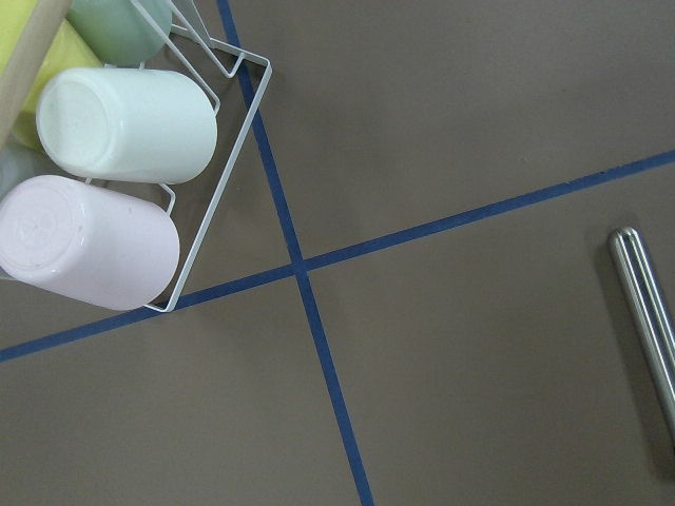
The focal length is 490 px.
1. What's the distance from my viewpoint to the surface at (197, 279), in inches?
Around 16.0 inches.
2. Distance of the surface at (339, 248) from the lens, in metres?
Around 0.408 metres.
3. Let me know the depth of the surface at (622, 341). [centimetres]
Around 39.5 centimetres.
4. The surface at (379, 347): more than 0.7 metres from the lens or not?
No.
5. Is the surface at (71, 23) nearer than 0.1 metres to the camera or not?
No.
